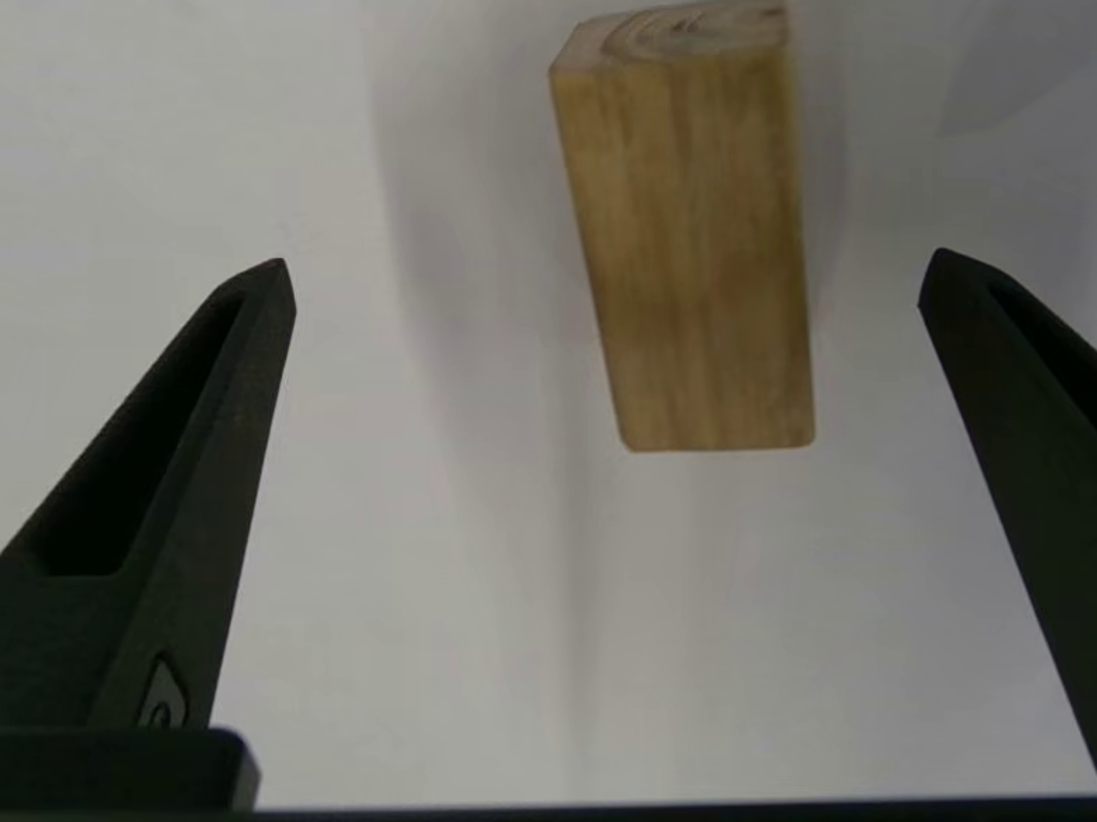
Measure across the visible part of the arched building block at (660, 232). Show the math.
Real size ≈ 2.7 cm
Endpoints: (581, 242), (801, 217)
Size in the image = √((801 − 581)² + (242 − 217)²) = 221 px
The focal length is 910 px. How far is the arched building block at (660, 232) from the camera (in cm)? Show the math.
Depth = focal length × real size ÷ size in the image = 910 × 2.7 ÷ 221 = 11.1 cm
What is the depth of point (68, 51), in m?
0.153
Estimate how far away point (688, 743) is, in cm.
22.1
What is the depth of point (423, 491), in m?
0.191
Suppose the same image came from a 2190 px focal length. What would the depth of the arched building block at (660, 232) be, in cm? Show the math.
Depth = focal length × real size ÷ size in the image = 2190 × 2.7 ÷ 221 = 26.8 cm
